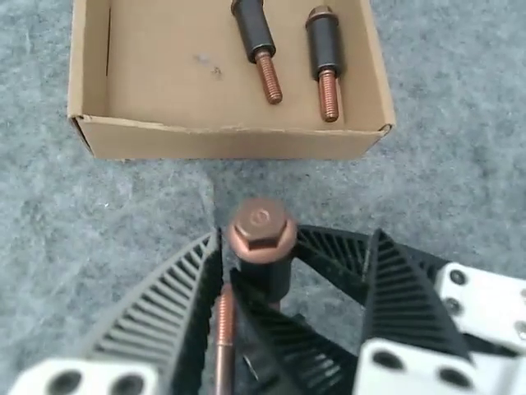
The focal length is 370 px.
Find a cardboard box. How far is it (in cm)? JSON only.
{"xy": [91, 136], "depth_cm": 17.2}
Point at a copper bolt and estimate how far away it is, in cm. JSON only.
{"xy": [261, 233], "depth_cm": 10.3}
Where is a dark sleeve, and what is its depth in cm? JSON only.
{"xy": [267, 276], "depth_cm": 10.8}
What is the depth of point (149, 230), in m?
0.192
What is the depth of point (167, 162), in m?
0.205
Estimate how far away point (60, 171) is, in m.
0.196
